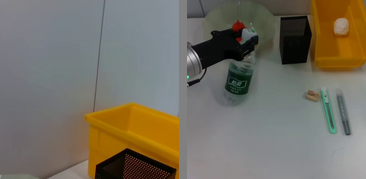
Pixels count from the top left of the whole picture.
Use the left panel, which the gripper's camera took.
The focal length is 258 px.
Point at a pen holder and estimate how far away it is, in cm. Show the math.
Position in the image: (135, 171)
Edge pixels: (95, 168), (173, 168)
Size in pixels = 173 - 95 = 78 px
Real size ~ 9.9 cm
Depth = focal length * real size / size in pixels = 258 * 9.9 / 78 = 32.7 cm
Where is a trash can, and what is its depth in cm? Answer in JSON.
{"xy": [156, 128], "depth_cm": 51.1}
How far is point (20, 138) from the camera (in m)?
0.41
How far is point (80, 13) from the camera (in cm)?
43.4
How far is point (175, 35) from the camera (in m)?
0.69
